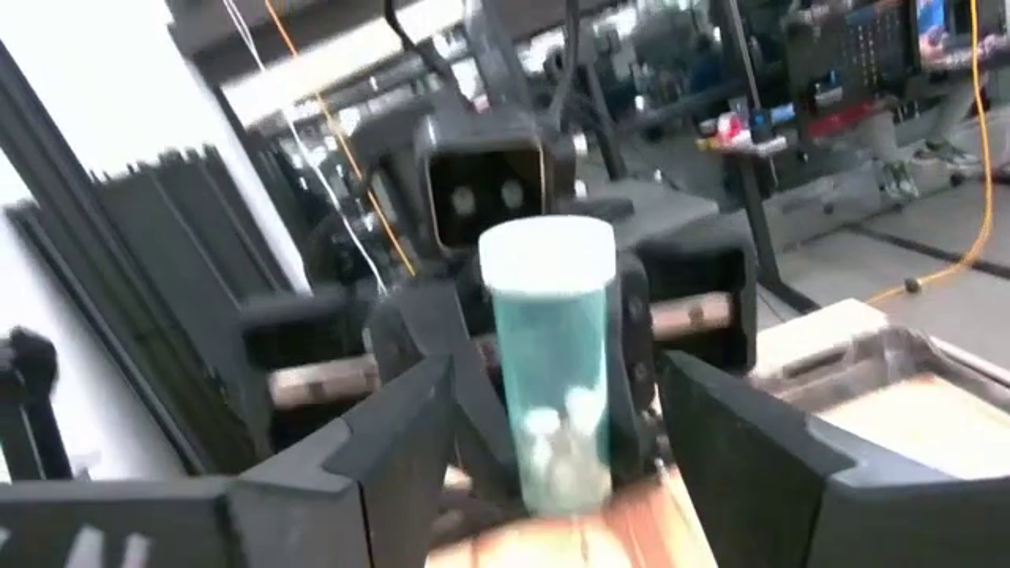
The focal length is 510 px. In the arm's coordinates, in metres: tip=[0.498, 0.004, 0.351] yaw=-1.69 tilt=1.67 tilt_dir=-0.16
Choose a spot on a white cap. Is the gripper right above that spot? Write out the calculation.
White cap: at (548, 254)
Spot straight below the gripper: (564, 370)
Offset right in the image ≈ 0.006 m (measured parallel to the ground, though from here the point appears left of the landing spot)
Offset up in the image ≈ -0.006 m (measured parallel to the ground, though from here the point appears above the landing spot)
Image right, in the arm's axes = (cos(yaw), sin(yaw)) = (cos(-1.69), sin(-1.69)) = (-0.119, -0.993)
Image up, in the arm's axes = (-sin(yaw), cos(yaw)) = (0.993, -0.119)
Move = offset right × image right + offset up × image up = 0.006 × (-0.119, -0.993) + (-0.006) × (0.993, -0.119) = (-0.007, -0.005) m
Target = tip + move = (0.498, 0.004) + (-0.007, -0.005) = (0.491, -0.001) m
Length of the move = √((-0.007)² + (-0.005)²) = 0.009 m
Lined up (within 0.02 m)? 0.009 < 0.02, so yes
